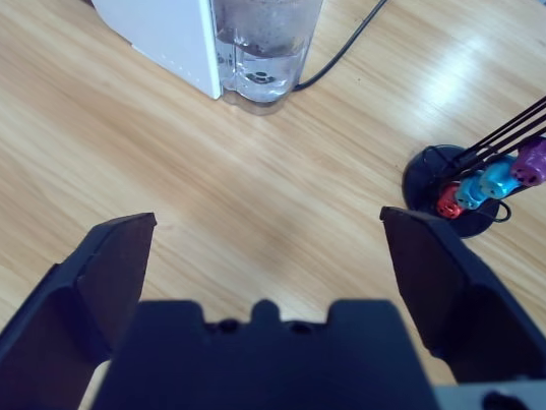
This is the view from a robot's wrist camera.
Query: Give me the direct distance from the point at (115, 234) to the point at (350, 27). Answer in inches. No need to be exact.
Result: 17
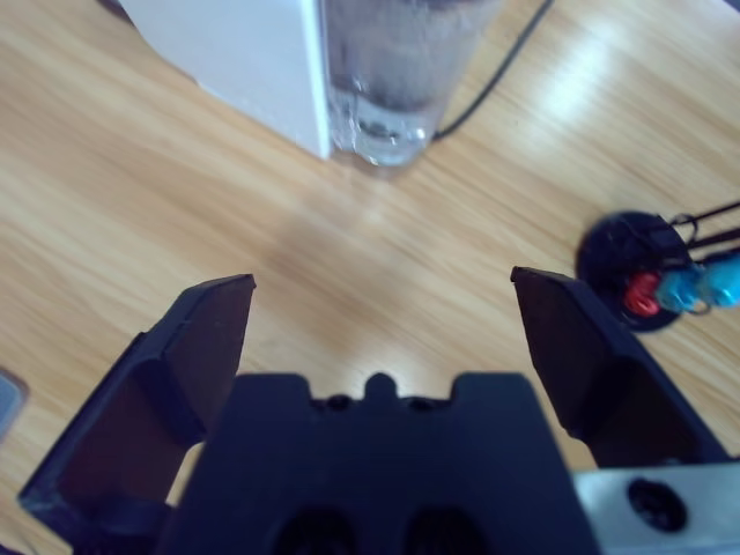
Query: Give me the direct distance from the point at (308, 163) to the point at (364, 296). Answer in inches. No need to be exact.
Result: 5
